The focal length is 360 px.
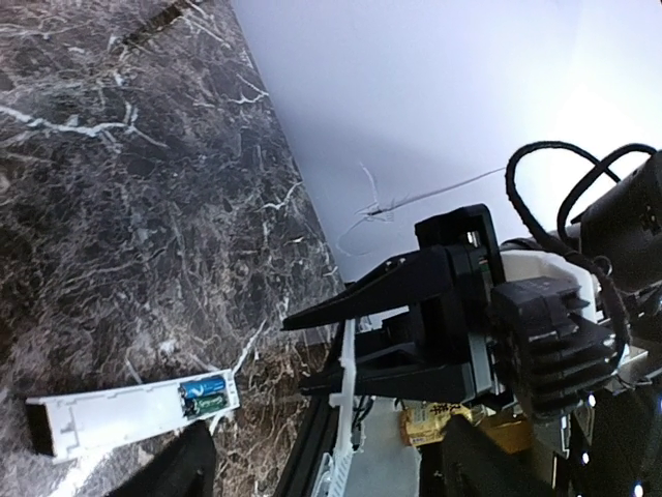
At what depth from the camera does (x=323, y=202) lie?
27.52 inches

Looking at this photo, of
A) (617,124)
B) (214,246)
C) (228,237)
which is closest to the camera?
(214,246)

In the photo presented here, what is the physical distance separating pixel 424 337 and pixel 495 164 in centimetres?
57.5

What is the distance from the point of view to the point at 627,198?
0.119m

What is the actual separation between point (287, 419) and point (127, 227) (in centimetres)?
23.9

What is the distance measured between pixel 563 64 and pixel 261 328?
728 millimetres

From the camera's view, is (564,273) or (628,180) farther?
(628,180)

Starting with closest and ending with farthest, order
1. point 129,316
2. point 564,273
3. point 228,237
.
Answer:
point 564,273 → point 129,316 → point 228,237

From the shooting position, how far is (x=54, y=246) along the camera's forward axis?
0.159 meters

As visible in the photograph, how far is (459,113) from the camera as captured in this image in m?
0.612

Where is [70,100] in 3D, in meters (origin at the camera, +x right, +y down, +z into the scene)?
(-0.173, -0.103, 0.187)

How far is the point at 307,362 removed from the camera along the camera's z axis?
16.60 inches

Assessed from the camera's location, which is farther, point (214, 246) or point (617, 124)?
point (617, 124)

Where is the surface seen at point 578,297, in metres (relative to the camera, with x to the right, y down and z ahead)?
(0.066, 0.012, 0.074)

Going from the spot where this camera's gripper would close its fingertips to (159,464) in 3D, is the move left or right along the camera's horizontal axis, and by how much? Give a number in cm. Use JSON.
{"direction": "left", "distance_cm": 4.0}

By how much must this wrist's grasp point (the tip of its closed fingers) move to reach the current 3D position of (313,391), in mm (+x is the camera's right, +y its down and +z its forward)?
(-7, 15, 73)

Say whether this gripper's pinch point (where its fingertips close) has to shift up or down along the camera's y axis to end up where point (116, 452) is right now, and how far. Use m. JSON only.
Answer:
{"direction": "down", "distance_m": 0.058}

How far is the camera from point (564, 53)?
0.521 m

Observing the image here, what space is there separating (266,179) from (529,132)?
514 mm

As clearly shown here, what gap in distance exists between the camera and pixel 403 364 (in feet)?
0.542

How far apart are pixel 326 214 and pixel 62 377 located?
599 mm

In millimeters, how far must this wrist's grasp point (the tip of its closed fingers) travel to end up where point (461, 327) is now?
82

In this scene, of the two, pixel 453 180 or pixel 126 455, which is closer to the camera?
pixel 126 455

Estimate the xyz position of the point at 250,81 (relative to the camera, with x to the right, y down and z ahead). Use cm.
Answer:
(-11.9, -28.0, 53.7)

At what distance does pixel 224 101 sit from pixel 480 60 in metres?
0.489

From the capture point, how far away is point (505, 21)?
535 mm

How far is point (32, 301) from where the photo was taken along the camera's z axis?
0.452 feet
